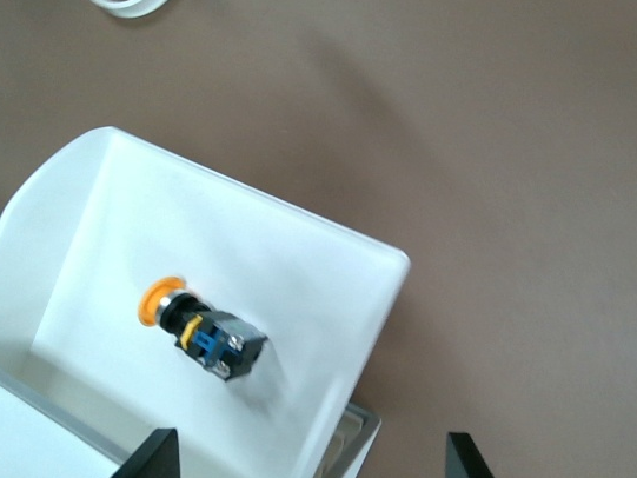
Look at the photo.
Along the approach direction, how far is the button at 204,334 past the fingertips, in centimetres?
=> 12.5 cm
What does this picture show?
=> A push-button switch with an orange cap lies in a white plastic bin on a brown surface, with dark gripper fingers at the bottom edge.
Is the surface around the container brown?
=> Yes, it is brown.
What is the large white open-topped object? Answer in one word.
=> Bin
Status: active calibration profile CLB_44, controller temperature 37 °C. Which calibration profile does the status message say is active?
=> The active calibration profile is CLB_44.
